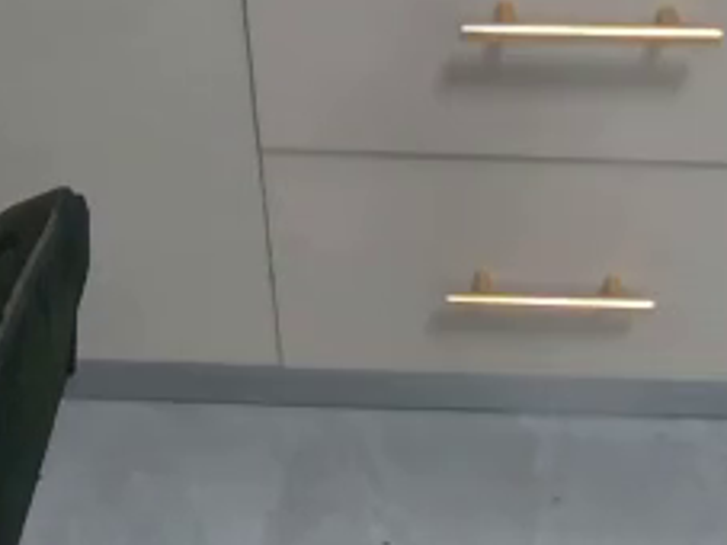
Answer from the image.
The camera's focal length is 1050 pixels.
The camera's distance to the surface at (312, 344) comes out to 35.3 in.
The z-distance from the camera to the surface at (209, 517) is 33.5 in.
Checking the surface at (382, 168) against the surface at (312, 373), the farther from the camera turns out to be the surface at (312, 373).
